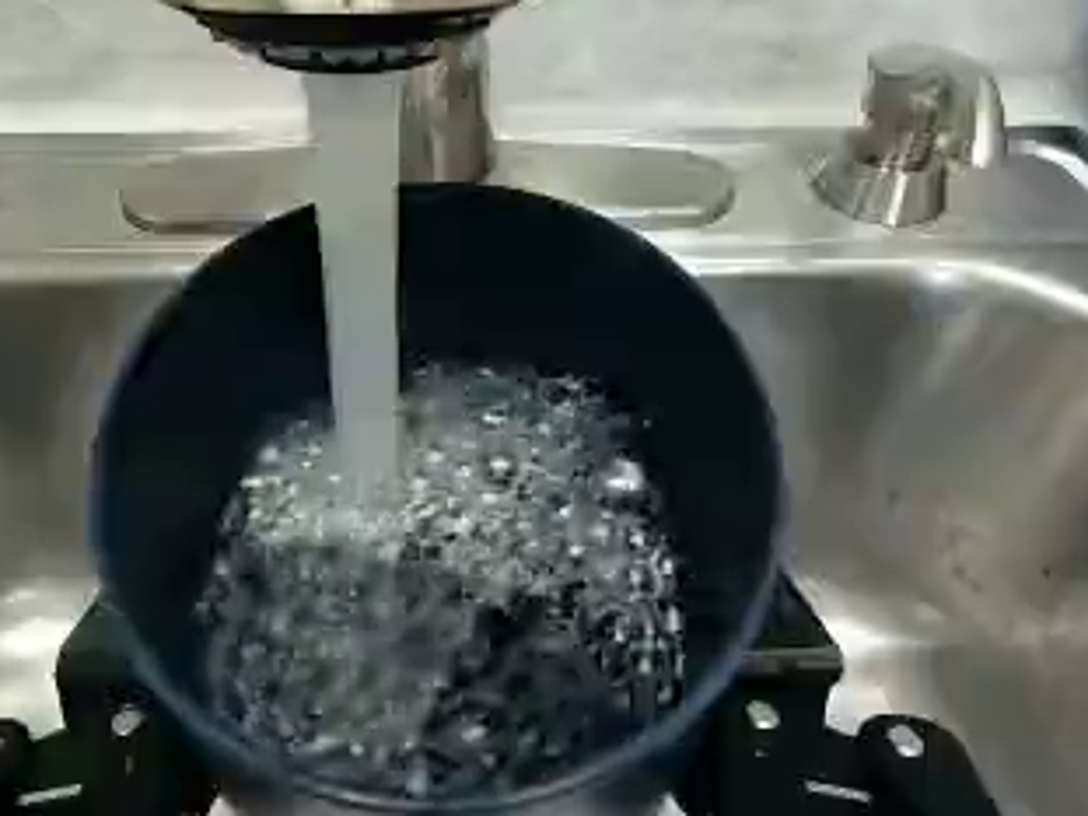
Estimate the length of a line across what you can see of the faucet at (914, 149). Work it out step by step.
Actual size ≈ 7.1 cm
Opposite edges: (878, 222), (961, 56)
Apparent size = √((961 − 878)² + (222 − 56)²) = 186 px
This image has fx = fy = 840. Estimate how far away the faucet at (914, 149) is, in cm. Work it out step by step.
Distance = focal length × actual size / apparent size = 840 × 7.1 / 186 = 32.1 cm
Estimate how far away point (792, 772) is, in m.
0.12
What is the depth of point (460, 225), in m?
0.14
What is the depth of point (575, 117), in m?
0.41
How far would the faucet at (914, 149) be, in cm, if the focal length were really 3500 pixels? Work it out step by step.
Distance = focal length × actual size / apparent size = 3500 × 7.1 / 186 = 133.6 cm
